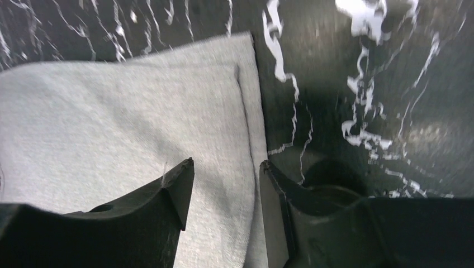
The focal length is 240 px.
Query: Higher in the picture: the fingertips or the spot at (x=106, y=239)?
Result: The fingertips.
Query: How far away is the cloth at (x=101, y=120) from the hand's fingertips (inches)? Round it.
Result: Approximately 7 inches.
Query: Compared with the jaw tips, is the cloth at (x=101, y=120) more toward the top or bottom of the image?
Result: Top.
